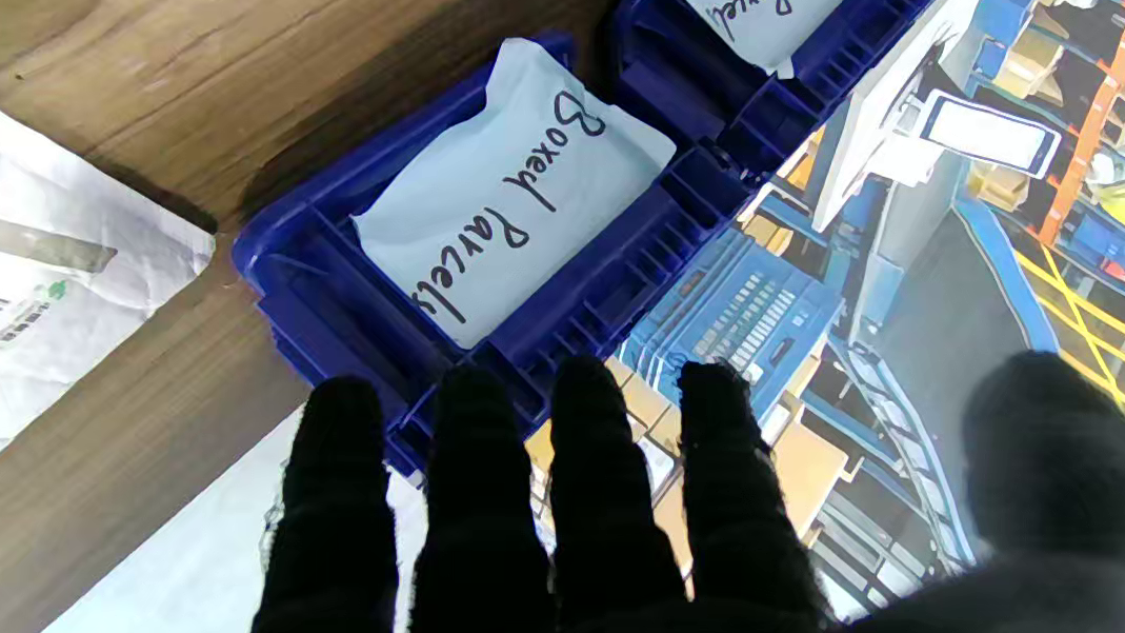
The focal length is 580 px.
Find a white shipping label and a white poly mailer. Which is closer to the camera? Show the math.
White shipping label: at (533, 172), depth ≈ 26.4 cm
White poly mailer: at (46, 256), depth ≈ 15.3 cm
Comparison: 15.3 < 26.4
Answer: white poly mailer
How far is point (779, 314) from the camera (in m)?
0.55
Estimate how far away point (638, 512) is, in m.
0.10
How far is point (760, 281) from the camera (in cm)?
56.3
